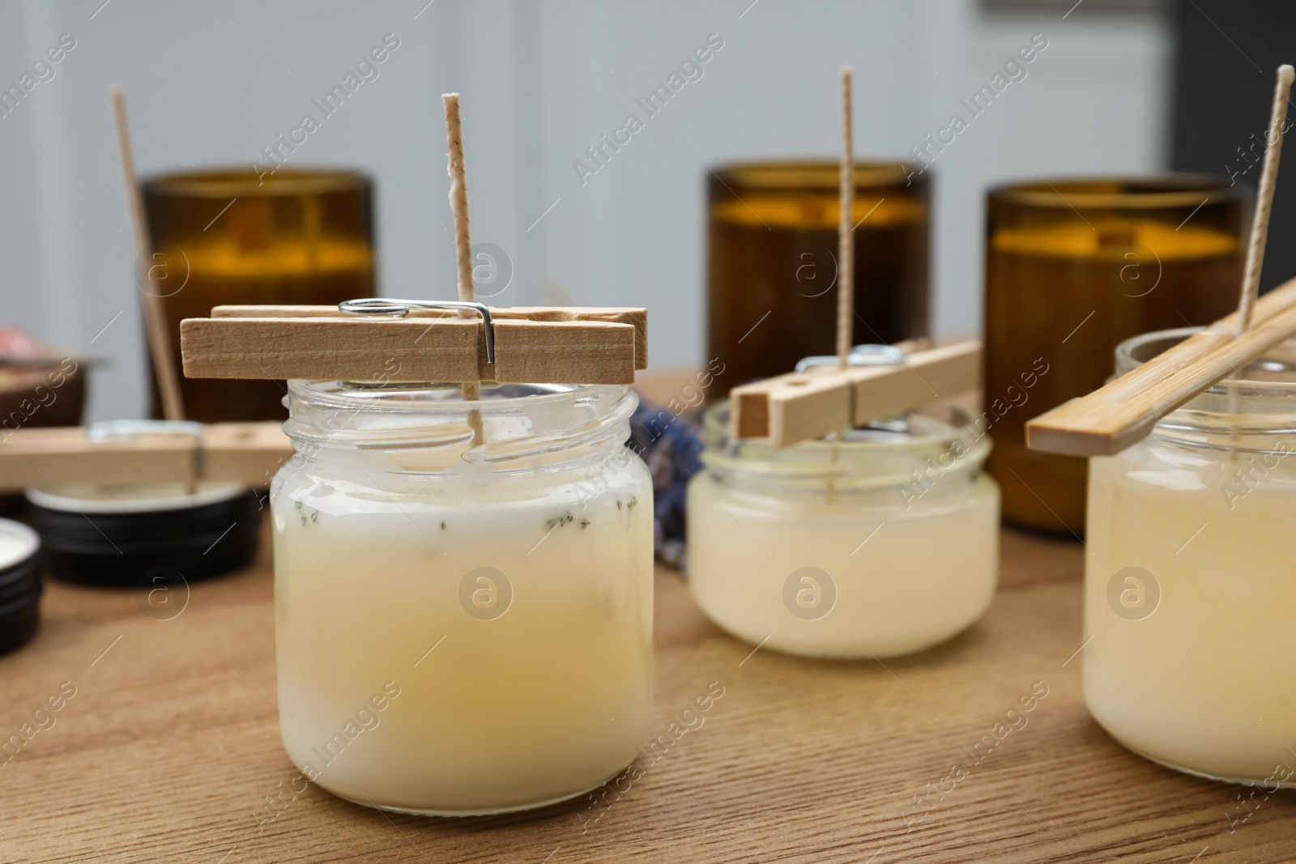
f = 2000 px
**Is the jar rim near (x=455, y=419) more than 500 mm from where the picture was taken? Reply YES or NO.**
NO

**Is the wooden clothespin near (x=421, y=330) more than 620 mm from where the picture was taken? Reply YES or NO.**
NO

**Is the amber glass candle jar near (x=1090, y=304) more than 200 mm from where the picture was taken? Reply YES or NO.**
YES

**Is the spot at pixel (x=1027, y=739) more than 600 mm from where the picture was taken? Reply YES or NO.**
NO

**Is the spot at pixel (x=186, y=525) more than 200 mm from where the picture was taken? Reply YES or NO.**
YES

